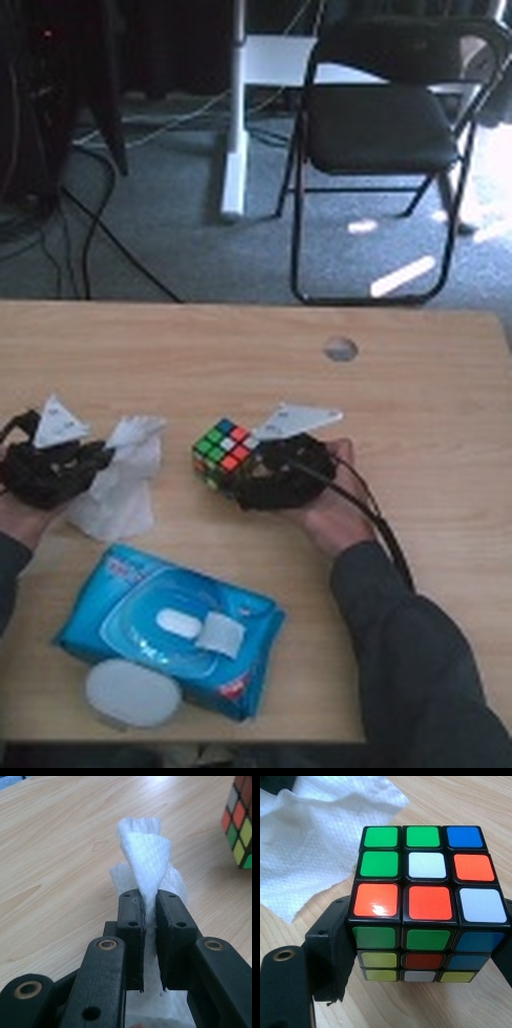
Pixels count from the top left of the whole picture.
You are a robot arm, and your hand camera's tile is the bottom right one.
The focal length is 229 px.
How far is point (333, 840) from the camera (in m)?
0.183
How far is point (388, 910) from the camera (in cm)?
6.9
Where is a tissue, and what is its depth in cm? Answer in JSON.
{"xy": [300, 843], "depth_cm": 19.0}
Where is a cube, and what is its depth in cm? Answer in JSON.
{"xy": [428, 888], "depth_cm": 7.4}
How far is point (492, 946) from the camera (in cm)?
7.7
